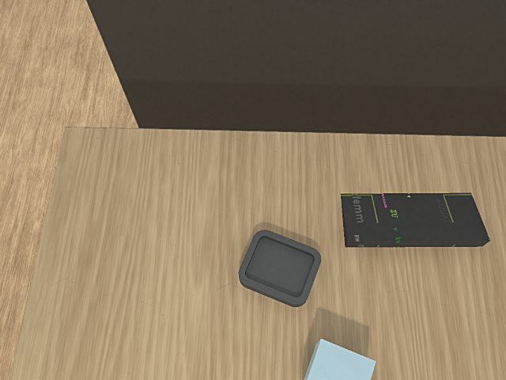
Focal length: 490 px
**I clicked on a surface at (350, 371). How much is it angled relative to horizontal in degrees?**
0°

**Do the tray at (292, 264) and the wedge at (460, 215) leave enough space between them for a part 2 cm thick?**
Yes

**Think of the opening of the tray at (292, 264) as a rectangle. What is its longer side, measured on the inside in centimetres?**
7 cm

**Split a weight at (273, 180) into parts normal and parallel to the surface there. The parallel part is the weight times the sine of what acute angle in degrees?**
0°

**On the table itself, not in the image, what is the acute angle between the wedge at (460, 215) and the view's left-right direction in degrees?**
0°

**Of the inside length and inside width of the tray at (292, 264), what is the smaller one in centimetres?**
5 cm

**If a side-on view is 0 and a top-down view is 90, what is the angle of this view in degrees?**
66°

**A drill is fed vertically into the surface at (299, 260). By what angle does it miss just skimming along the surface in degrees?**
90°

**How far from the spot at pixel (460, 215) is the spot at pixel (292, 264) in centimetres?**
20 cm

